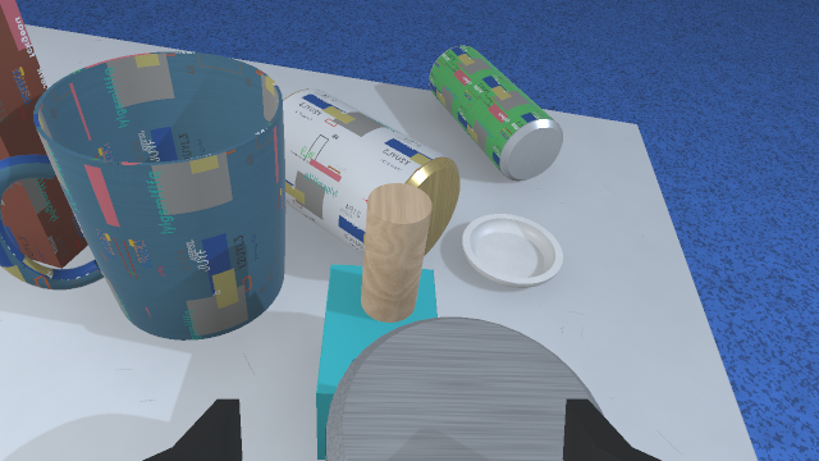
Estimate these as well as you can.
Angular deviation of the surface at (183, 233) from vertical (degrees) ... 2
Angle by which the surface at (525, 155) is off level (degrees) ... 90
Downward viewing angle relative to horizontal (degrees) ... 41
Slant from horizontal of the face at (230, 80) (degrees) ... 90
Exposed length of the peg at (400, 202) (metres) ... 0.055
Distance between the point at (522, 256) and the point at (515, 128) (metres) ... 0.095
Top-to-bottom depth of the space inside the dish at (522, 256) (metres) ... 0.008
